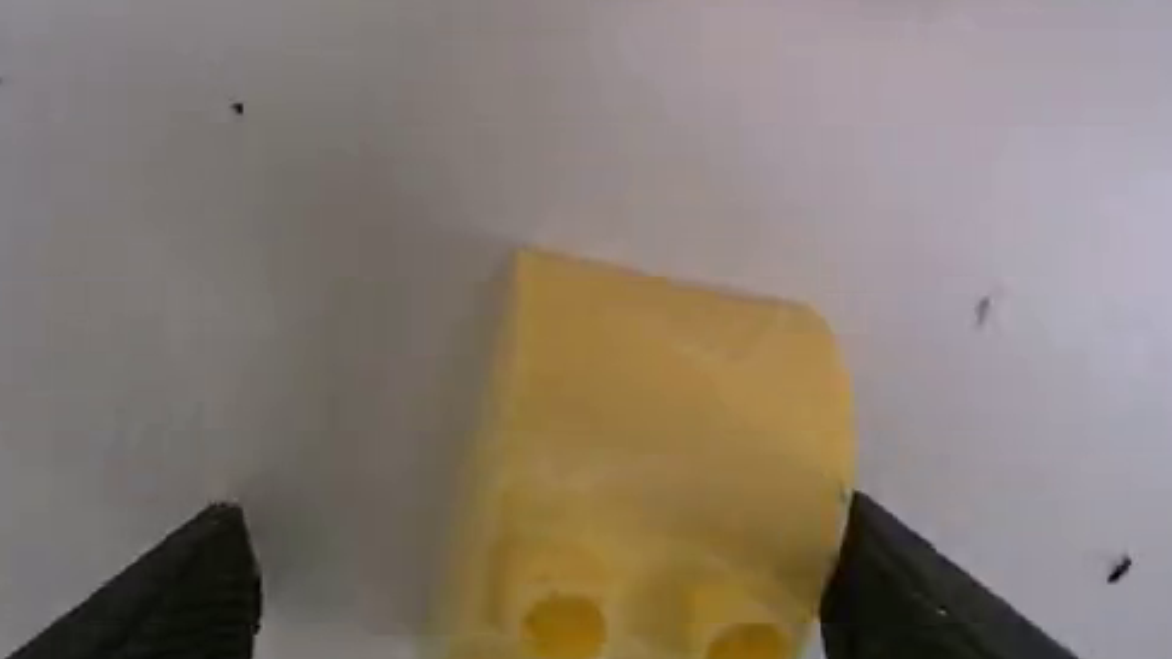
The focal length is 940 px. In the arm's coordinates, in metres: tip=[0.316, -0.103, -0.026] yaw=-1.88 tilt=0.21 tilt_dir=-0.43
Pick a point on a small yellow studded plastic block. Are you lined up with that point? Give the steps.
Small yellow studded plastic block: at (655, 438)
Where the gripper would land: (538, 549)
Offset right in the picture ≈ 0.009 m
Offset up in the picture ≈ 0.021 m
Picture right, in the arm's axes = (cos(yaw), sin(yaw)) = (cos(-1.88), sin(-1.88)) = (-0.304, -0.953)
Picture up, in the arm's axes = (-sin(yaw), cos(yaw)) = (0.953, -0.304)
Move = offset right × picture right + offset up × picture up = 0.009 × (-0.304, -0.953) + 0.021 × (0.953, -0.304) = (0.017, -0.015) m
Goal = tip + move = (0.316, -0.103) + (0.017, -0.015) = (0.333, -0.118) m
Length of the move = √(0.017² + (-0.015)²) = 0.023 m
Lined up (within 0.02 m)? 0.023 ≥ 0.02, so no
